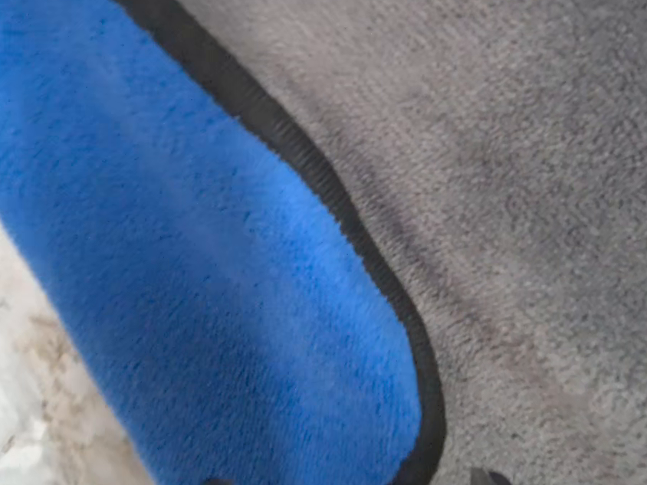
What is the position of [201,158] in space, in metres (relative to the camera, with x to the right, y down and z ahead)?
(-0.028, -0.019, 0.121)

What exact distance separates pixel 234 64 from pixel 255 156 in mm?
20

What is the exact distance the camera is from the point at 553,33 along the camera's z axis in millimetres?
99

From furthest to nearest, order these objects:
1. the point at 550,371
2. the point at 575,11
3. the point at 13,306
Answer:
the point at 13,306 → the point at 550,371 → the point at 575,11

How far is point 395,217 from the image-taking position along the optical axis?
11.9cm

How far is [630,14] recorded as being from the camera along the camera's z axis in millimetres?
95

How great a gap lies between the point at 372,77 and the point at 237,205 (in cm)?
4.1

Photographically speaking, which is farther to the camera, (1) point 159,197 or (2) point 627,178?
(1) point 159,197

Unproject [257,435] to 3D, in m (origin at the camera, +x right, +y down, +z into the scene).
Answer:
(-0.015, 0.043, 0.129)

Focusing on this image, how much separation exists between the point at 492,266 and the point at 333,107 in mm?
50

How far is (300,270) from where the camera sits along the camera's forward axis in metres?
0.12

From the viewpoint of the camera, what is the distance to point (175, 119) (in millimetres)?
120

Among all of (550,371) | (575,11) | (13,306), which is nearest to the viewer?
(575,11)

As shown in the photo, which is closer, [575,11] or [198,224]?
[575,11]

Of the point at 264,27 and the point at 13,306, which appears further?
the point at 13,306

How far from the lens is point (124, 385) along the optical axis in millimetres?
134

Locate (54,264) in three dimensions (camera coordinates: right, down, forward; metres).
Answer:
(-0.066, 0.005, 0.133)

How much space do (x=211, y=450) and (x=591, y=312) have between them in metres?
0.10

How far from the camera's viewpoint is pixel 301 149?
11.7 centimetres

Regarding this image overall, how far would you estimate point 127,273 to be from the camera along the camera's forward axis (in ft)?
0.43

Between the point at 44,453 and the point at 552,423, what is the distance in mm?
144

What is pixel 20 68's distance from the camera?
0.13m

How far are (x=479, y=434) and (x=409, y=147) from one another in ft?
0.23
